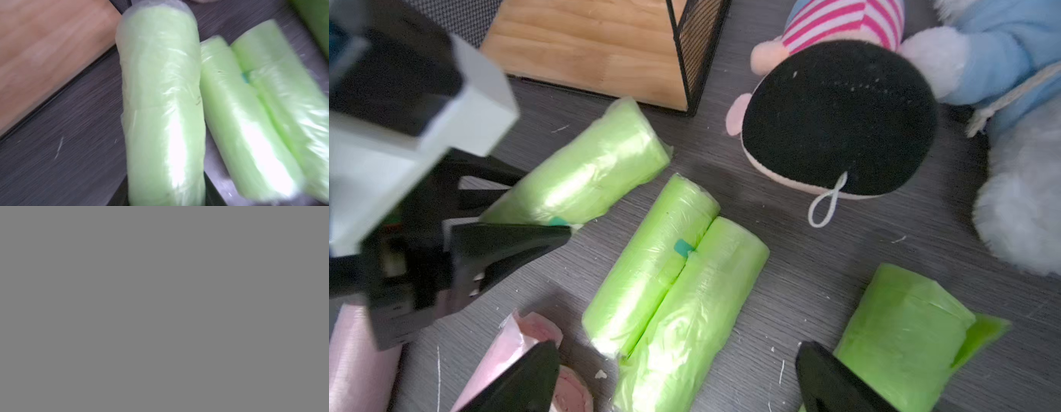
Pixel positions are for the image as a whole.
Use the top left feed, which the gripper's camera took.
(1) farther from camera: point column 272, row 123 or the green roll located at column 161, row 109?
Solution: point column 272, row 123
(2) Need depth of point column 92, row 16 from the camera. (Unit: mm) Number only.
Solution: 148
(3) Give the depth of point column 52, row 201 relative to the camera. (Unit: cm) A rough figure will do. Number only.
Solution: 14
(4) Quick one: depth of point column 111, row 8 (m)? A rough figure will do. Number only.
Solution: 0.15
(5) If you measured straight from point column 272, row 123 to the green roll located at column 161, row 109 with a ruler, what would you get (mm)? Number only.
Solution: 106
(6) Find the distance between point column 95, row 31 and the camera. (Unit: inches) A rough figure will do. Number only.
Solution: 6
